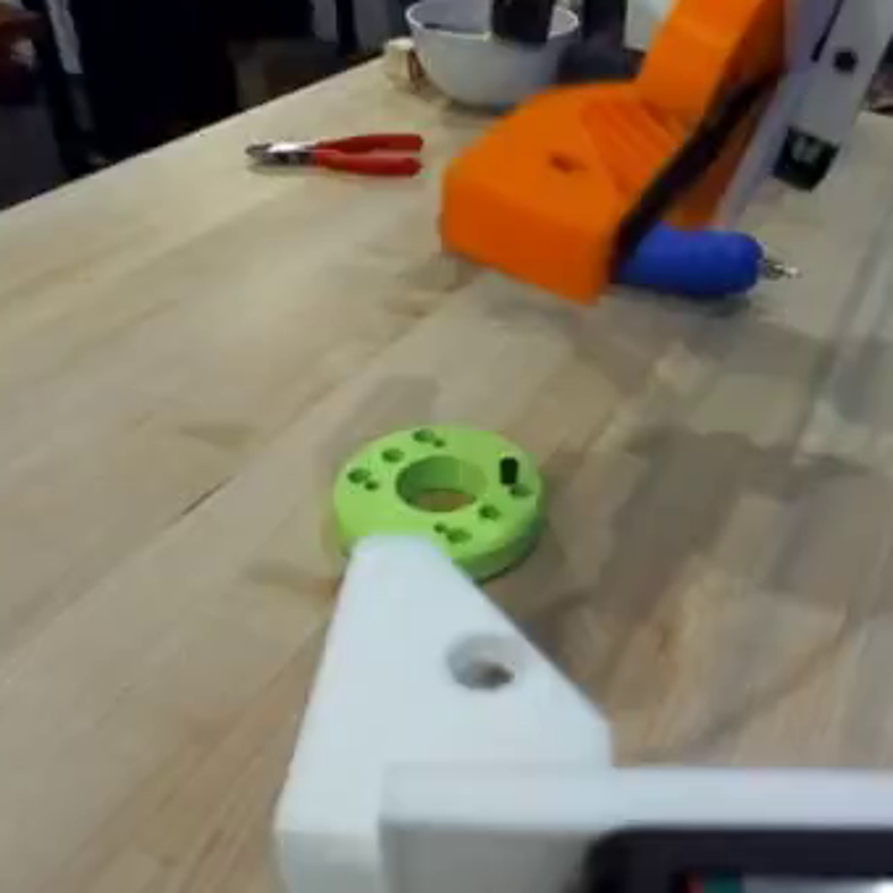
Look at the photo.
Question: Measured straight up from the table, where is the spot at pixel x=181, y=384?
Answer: Measured up from the table, the spot at pixel x=181, y=384 is at 0 in.

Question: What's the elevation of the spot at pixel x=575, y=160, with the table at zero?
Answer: The spot at pixel x=575, y=160 is 8 in above the table.

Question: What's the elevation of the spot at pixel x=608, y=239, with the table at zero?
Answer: The spot at pixel x=608, y=239 is 8 in above the table.

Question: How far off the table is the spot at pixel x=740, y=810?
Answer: Measured up from the table, the spot at pixel x=740, y=810 is at 8 in.

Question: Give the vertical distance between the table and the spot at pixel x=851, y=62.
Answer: Relative to the table, the height of the spot at pixel x=851, y=62 is 8 in.

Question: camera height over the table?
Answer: The camera is 11 in above the table.

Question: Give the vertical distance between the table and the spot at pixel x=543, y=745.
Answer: The spot at pixel x=543, y=745 is 8 in above the table.

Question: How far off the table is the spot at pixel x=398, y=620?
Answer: Measured up from the table, the spot at pixel x=398, y=620 is at 8 in.

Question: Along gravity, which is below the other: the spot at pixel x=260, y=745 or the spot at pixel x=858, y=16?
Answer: The one that's lower is the spot at pixel x=260, y=745.

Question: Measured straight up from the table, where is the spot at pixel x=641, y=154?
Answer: Relative to the table, the height of the spot at pixel x=641, y=154 is 8 in.

